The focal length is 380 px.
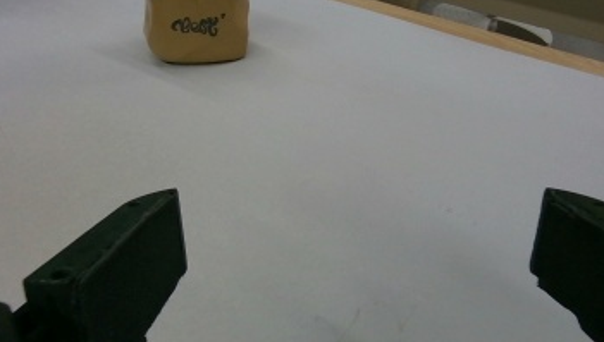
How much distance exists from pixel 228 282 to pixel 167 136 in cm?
11.3

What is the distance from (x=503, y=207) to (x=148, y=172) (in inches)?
7.73

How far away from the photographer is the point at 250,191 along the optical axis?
0.667 ft

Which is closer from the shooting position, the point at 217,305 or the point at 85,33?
the point at 217,305

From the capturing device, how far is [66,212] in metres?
0.190

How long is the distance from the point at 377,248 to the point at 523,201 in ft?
0.307

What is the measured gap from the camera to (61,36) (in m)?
0.331

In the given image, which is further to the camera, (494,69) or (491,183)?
(494,69)

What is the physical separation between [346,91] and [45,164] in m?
0.196

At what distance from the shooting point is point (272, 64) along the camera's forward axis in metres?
0.309

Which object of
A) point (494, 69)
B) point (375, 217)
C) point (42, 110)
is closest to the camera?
point (375, 217)

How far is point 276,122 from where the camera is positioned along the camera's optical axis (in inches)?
9.81

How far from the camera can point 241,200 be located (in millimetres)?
198

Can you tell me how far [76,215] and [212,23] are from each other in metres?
0.166

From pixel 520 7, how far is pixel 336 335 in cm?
140.3

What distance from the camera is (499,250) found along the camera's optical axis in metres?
0.178

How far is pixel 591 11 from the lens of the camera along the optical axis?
3.546ft

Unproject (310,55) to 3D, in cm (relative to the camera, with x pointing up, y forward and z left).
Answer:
(9.9, 32.3, -0.8)

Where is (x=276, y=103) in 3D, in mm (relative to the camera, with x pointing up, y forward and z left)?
(47, 266, 18)

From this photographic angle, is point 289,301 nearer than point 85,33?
Yes

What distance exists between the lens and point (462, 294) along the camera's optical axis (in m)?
0.160

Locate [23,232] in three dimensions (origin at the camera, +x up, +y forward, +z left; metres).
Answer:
(-0.029, 0.180, 0.129)

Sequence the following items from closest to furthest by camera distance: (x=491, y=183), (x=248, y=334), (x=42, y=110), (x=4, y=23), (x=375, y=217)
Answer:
1. (x=248, y=334)
2. (x=375, y=217)
3. (x=491, y=183)
4. (x=42, y=110)
5. (x=4, y=23)
